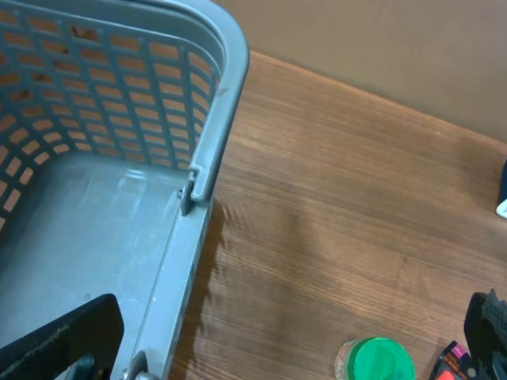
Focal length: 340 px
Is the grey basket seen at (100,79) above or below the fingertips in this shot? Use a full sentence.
The grey basket seen at (100,79) appears above the fingertips in the shot.
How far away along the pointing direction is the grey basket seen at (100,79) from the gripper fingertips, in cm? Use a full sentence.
Only counting the approach direction, the grey basket seen at (100,79) is forward of the fingertip plane by 27.8 cm.
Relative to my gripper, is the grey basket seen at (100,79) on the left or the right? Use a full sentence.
Compared with the jaws, the grey basket seen at (100,79) is off to the left.
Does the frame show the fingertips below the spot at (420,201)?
Yes.
